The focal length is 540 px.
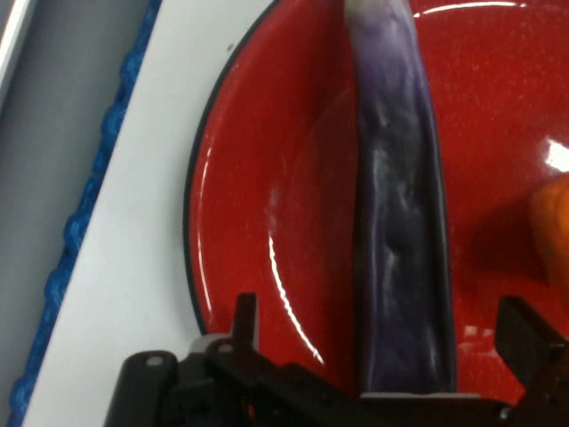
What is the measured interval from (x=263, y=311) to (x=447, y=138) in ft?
0.364

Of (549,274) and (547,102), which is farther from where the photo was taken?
(547,102)

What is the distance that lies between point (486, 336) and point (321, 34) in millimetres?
146

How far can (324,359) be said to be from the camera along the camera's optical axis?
23.6cm

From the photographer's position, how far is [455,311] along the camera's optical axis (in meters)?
0.233

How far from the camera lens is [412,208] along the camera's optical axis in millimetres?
208

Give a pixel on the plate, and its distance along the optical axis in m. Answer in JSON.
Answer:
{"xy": [258, 222], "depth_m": 0.235}

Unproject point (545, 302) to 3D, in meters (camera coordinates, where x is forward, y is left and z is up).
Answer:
(0.228, -0.109, -0.038)

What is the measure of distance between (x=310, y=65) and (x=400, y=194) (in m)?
0.070

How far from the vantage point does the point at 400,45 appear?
0.210 metres

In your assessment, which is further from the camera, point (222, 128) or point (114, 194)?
point (114, 194)

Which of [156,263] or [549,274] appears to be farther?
[156,263]

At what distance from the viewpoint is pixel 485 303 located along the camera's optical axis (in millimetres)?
231

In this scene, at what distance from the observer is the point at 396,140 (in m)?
0.210

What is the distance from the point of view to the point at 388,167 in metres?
0.210

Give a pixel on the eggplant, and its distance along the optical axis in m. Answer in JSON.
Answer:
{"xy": [400, 231], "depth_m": 0.208}

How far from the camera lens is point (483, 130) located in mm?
237

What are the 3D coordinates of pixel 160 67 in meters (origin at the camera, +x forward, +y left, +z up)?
(0.259, 0.060, 0.070)

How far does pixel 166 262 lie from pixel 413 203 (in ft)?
0.381
